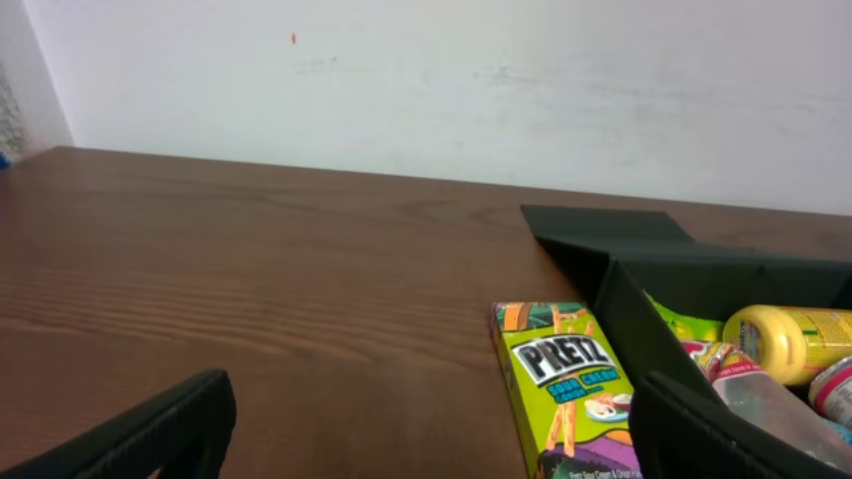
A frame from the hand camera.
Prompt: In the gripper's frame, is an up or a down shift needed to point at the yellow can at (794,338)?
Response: down

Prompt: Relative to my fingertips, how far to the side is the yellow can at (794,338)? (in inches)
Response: 9.8 inches right

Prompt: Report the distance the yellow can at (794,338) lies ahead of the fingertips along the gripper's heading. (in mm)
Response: 163 millimetres

